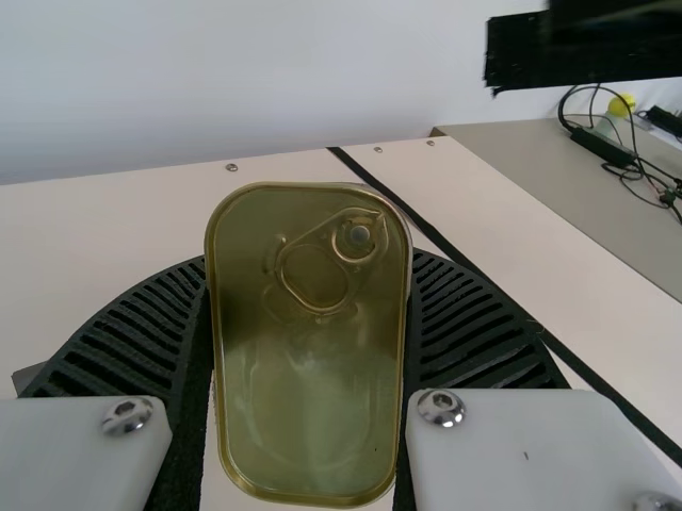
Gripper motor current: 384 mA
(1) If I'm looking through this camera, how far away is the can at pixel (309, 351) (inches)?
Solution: 4.4 in.
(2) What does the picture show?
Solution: A robot gripper with black ribbed fingers holds a rectangular pull-tab tin over a pale surface, with black cables on the right and a pale wall behind.
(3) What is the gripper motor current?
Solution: 384 mA
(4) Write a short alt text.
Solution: A gold-coloured rectangular tin with a ring pull is held upright between ribbed black gripper fingers.
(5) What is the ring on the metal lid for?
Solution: Pulling the lid open
